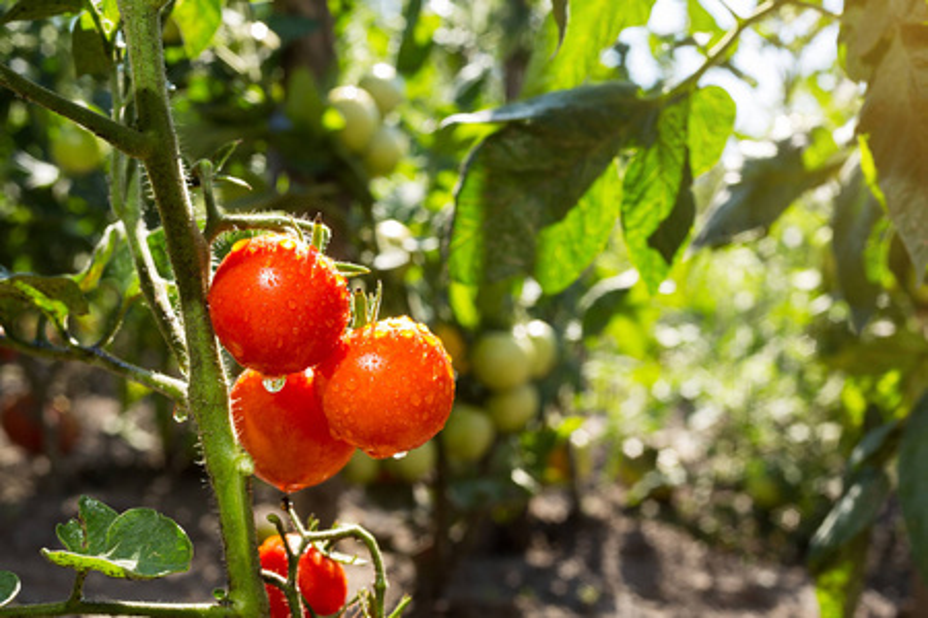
(1) In three-dimensional space, how far apart are the ripe tomato located at column 279, row 303 and the green tomato located at column 355, row 116 (cm)?
Solution: It comes to 50.3 cm.
(2) Say the depth of the tomato leaf located at column 535, row 176. I need it in cm.
Solution: Close to 70.5 cm.
(3) Judging by depth only, is the green tomato located at column 355, row 116 nearer to the viewer than the ripe tomato located at column 279, row 303?
Solution: no
(4) How far does the tomato leaf located at column 535, row 176 sit from the cluster of tomatoes located at column 372, row 118 (cm)?
Solution: It's about 36.5 cm.
